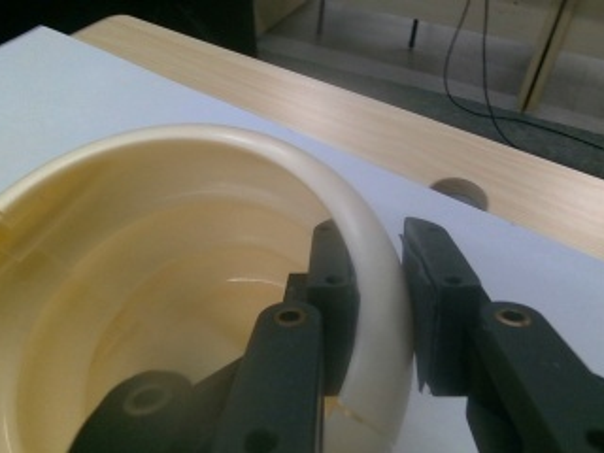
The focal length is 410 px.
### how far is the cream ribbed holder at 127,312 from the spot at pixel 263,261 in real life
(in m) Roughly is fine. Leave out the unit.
0.06

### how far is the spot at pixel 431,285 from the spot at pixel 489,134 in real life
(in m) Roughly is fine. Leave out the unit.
1.44

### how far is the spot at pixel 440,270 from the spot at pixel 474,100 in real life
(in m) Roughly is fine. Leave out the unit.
1.58

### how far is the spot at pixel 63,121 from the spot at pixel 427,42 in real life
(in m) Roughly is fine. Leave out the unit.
1.66

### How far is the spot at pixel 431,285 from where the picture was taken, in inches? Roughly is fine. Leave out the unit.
3

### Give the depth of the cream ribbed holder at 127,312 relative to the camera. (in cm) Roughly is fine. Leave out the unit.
17

